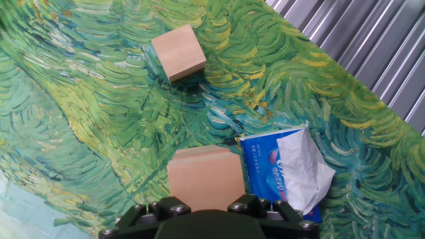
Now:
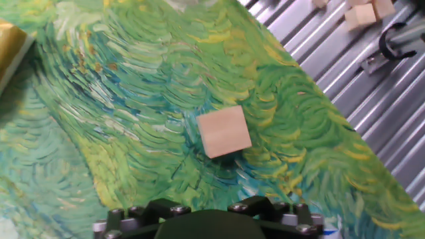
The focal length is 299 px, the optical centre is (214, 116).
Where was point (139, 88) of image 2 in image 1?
[96, 30]
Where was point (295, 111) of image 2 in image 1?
[249, 30]
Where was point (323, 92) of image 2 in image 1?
[273, 9]
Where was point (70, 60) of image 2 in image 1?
[27, 14]
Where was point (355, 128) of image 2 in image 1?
[310, 38]
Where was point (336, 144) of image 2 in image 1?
[293, 55]
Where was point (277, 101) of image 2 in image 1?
[230, 24]
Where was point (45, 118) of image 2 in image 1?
[12, 69]
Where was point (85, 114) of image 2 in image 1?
[49, 61]
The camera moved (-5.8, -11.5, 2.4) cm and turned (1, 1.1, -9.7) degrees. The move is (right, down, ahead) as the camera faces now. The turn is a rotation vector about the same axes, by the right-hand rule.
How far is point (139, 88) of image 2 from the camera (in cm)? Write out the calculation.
Match in image 1: (96, 30)
Lens distortion: small
With the camera's turn undone = (96, 30) rotated by (-1, -1.1, 9.7) degrees = (106, 16)
Parallax in y = 16 - 88 = -72 px
Pixels from centre = 16 - 116 = -100 px
Depth = (focal length * move down - pixels from centre * move ahead) / parallax = (299 * (-11.5) - (-100) * 2.4) / (-72) = (-3438.5 - (-240)) / (-72) = -3198.5 / (-72) = 44.4 cm
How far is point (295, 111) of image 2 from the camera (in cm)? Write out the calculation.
Match in image 1: (249, 30)
Lens distortion: small
With the camera's turn undone = (249, 30) rotated by (-1, -1.1, 9.7) degrees = (257, 42)
Parallax in y = 42 - 111 = -69 px
Pixels from centre = 42 - 116 = -74 px
Depth = (focal length * move down - pixels from centre * move ahead) / parallax = (299 * (-11.5) - (-74) * 2.4) / (-69) = (-3438.5 - (-177.6)) / (-69) = -3260.9 / (-69) = 47.3 cm
